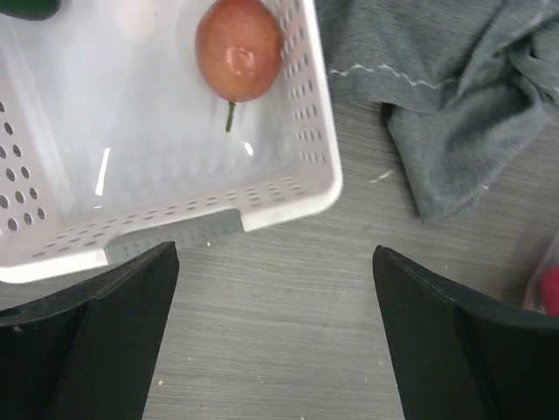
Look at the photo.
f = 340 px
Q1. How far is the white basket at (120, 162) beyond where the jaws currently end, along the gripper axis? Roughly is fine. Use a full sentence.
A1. The fingertips would draw even with the white basket at (120, 162) after a forward move of 4 in.

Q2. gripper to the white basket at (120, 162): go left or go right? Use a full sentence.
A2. Compared with the jaws, the white basket at (120, 162) is off to the left.

